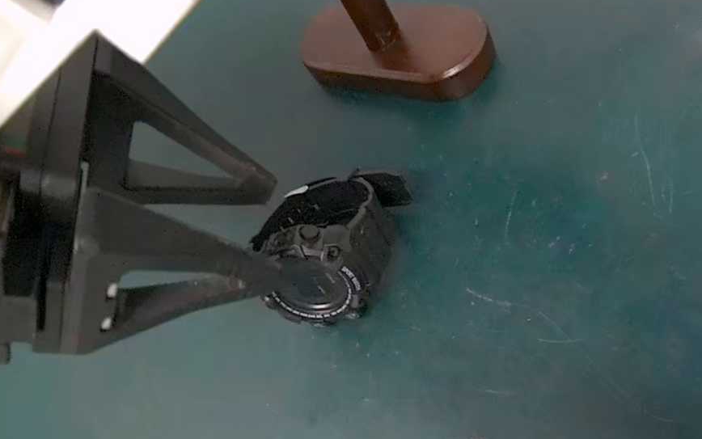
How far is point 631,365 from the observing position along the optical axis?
0.623 ft

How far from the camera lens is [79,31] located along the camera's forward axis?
13.4 cm

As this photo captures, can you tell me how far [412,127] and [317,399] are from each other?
13.9cm

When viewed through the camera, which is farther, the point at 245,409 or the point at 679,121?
the point at 245,409

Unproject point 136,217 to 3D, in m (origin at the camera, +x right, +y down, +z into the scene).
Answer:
(-0.069, 0.001, 0.185)

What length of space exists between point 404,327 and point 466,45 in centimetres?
13.3

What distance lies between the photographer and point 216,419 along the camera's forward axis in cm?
27.3

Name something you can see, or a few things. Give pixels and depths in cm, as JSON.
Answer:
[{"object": "chunky black watch", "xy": [331, 247], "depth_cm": 24.7}]

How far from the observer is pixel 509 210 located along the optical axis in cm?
24.3

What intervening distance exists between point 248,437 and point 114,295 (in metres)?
0.107

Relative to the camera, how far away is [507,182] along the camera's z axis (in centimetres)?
25.0

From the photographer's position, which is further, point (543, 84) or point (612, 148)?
point (543, 84)

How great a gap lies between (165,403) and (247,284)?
120 mm

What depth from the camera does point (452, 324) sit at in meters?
0.232

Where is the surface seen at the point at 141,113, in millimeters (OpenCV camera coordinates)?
(-77, -35, 216)

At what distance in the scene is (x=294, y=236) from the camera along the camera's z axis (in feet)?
0.847

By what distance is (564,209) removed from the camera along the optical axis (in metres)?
0.230

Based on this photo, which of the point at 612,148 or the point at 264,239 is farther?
the point at 264,239
